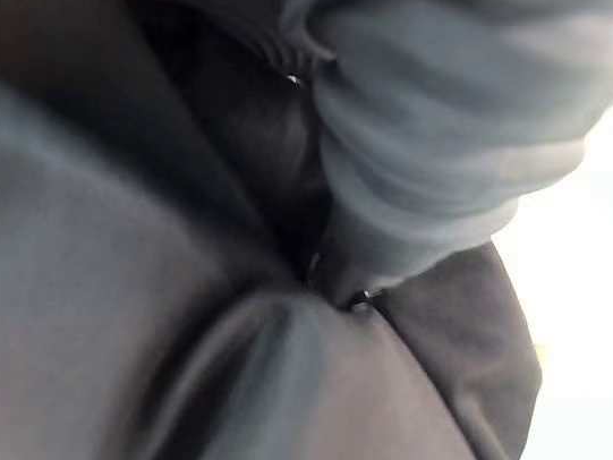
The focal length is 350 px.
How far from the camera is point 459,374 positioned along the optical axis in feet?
0.326

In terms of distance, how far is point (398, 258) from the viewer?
0.078m

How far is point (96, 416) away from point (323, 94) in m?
0.064

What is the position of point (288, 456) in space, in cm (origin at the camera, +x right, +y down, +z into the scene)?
(-0.3, 4.0, 6.1)

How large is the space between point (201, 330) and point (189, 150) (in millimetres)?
37

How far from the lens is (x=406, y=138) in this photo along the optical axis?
0.062 meters

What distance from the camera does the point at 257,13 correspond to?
0.080m

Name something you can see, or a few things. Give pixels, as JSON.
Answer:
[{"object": "dark ribbed cover", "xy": [448, 122]}, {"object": "black cloth", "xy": [109, 294]}]

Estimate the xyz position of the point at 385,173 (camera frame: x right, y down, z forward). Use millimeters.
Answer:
(15, -11, 68)

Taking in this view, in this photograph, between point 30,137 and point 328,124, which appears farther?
point 328,124

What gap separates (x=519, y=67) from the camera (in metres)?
0.054

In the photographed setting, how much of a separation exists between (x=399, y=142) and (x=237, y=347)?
0.144ft

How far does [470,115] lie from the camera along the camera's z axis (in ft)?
0.196

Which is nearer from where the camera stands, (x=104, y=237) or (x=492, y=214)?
(x=104, y=237)

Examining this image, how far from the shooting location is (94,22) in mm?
65

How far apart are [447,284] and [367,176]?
2.05 inches

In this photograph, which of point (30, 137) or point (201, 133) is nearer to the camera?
point (30, 137)

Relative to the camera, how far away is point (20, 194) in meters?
0.044
